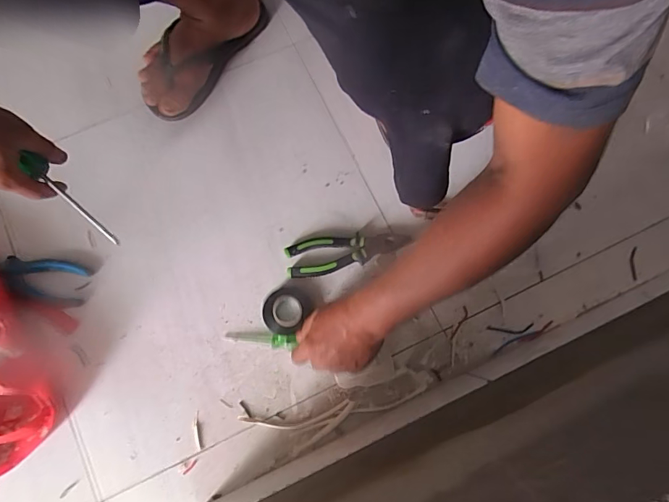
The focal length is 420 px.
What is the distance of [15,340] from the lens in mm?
523

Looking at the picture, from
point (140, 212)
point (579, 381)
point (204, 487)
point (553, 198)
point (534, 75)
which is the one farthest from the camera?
point (140, 212)

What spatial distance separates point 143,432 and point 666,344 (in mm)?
592

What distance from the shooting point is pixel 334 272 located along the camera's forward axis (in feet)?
1.950

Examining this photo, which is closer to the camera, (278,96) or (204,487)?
(204,487)

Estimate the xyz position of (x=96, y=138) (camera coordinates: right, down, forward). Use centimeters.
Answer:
(-37.0, -17.4, 65.3)

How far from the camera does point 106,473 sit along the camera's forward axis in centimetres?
54.0

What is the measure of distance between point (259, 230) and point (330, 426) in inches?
11.29

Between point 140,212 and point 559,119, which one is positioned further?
point 140,212

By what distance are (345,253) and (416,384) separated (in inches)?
8.02

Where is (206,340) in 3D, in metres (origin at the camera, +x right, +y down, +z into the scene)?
(-0.177, 0.124, 0.577)

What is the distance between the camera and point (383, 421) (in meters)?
0.549

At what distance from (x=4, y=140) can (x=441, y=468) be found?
20.43 inches

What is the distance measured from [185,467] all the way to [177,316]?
0.637ft

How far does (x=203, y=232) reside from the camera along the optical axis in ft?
2.021

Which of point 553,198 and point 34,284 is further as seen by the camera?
point 34,284

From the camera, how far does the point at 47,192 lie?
480mm

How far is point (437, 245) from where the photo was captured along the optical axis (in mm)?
367

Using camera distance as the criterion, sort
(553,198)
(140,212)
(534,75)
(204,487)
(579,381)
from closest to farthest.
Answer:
(534,75)
(553,198)
(579,381)
(204,487)
(140,212)

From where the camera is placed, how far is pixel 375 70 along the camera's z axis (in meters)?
0.283

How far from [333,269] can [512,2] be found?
16.28 inches

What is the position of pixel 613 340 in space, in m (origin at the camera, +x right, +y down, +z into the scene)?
(0.286, 0.092, 0.426)

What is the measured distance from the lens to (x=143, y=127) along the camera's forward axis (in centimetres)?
66.3
